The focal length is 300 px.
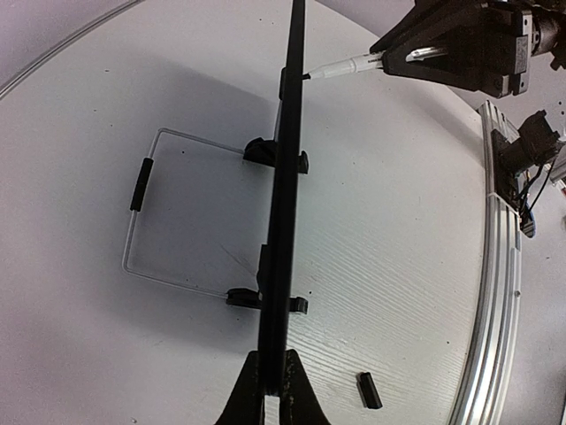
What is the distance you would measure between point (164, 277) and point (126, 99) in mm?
221

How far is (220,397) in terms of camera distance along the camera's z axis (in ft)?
0.738

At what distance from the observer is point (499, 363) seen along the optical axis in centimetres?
30.6

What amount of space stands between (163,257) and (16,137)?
9.47 inches

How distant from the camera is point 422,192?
39.7 cm

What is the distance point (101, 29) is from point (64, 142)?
22.8cm

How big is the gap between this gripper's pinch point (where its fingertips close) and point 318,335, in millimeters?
199

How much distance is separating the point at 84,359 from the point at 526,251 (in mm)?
672

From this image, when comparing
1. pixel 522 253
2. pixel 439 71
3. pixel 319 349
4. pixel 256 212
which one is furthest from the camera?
pixel 522 253

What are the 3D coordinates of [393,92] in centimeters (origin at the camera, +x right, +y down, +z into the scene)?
(21.2, -20.5, 48.5)

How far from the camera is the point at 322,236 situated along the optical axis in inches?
12.59

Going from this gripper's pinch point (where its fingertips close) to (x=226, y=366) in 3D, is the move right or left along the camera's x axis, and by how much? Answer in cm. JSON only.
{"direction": "left", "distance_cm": 4.3}

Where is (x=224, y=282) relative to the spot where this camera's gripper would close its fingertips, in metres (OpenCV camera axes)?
(-0.048, 0.018, 0.177)

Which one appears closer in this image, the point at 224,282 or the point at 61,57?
the point at 224,282

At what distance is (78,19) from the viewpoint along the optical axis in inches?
14.13

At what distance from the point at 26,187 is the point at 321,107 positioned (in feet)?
1.269

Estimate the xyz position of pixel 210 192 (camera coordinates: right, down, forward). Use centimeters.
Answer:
(-6.7, -1.5, 30.4)

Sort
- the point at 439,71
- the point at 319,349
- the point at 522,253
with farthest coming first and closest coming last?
the point at 522,253
the point at 319,349
the point at 439,71

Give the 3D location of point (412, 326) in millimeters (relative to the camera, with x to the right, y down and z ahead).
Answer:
(158, 138, 305)

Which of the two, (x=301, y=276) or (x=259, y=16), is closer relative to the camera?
(x=301, y=276)

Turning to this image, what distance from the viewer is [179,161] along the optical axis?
0.308m

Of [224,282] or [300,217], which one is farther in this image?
[300,217]

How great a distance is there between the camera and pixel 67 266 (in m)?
0.230

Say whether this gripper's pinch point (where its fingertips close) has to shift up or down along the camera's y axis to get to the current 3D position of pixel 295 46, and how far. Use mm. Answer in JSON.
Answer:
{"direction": "up", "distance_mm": 110}

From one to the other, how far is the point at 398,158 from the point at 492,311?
26.9 centimetres

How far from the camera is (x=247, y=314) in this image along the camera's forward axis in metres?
0.264

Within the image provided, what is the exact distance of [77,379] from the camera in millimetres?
192
